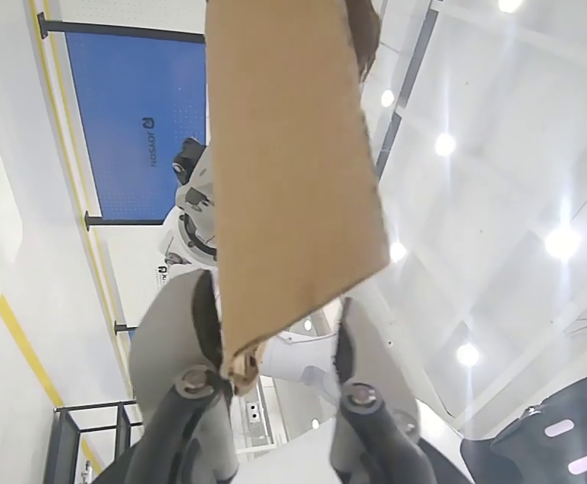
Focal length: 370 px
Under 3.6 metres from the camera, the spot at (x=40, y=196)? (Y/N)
Y.

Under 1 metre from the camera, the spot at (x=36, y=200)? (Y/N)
N.

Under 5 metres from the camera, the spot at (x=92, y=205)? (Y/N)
Y.

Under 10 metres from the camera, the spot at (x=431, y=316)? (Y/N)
Y.

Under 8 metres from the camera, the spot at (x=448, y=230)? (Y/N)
Y.

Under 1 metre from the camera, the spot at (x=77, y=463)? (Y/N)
N.

